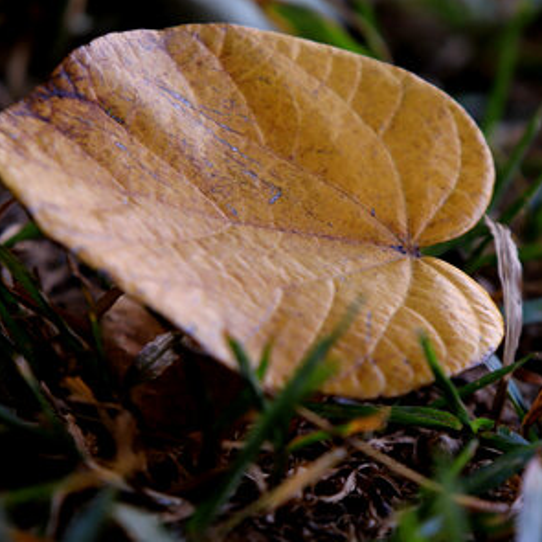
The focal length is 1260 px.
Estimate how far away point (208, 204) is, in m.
0.136
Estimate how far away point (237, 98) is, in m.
0.146
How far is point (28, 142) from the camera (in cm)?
12.9
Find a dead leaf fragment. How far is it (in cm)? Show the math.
Position in the image: (261, 193)
Edges: (15, 105), (500, 318)
Apparent span = sqrt((500 - 15)^2 + (318 - 105)^2) = 530 px
Real span ≈ 5.8 cm
Depth = focal length * real span / apparent span = 1260 * 5.8 / 530 = 13.8 cm
